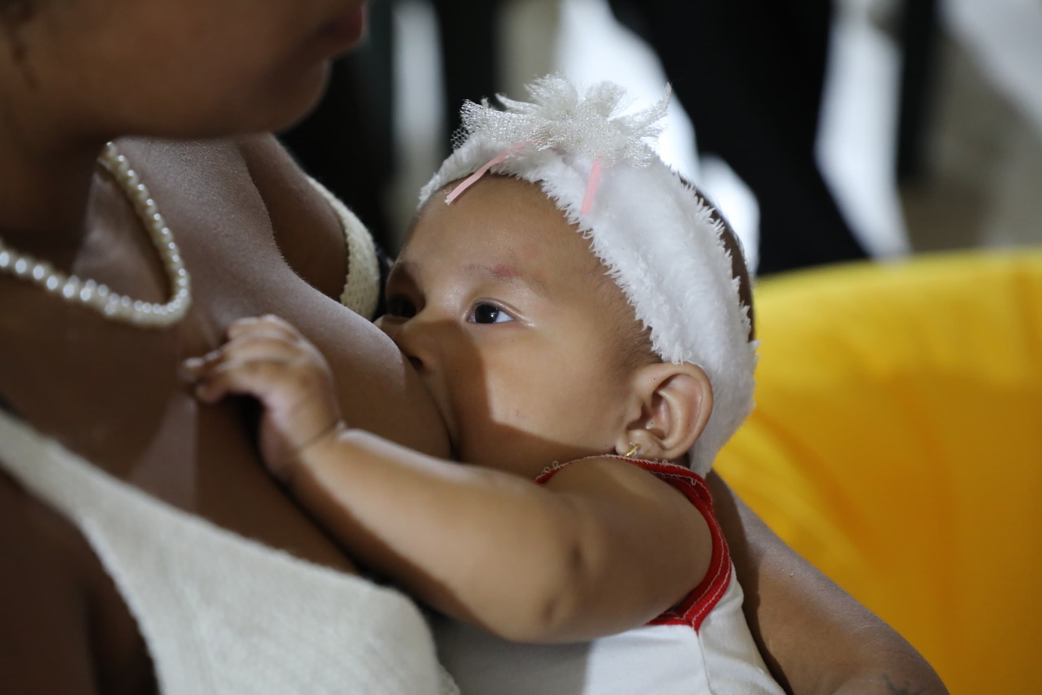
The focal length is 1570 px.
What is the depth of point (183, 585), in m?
0.409
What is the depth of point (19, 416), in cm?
39.3
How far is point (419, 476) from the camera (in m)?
0.457
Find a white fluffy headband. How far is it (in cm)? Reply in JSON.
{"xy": [626, 227], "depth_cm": 57.7}
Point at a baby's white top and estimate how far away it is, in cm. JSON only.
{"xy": [633, 653], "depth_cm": 52.4}
